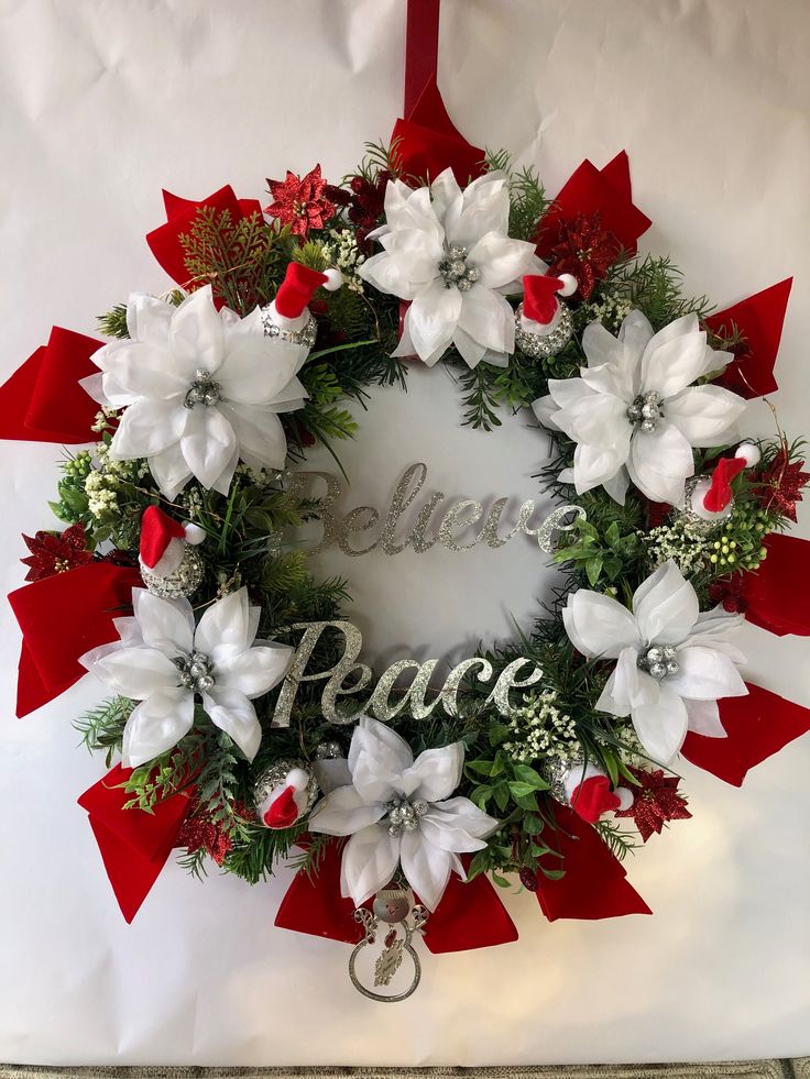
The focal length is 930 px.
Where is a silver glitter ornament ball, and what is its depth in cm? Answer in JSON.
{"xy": [278, 779], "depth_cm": 65.9}
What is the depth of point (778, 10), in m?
0.798
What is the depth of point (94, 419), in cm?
67.9
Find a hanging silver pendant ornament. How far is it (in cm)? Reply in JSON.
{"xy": [392, 942], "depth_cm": 73.1}
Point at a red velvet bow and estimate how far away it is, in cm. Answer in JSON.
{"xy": [442, 926], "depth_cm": 72.7}
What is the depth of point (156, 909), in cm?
76.9
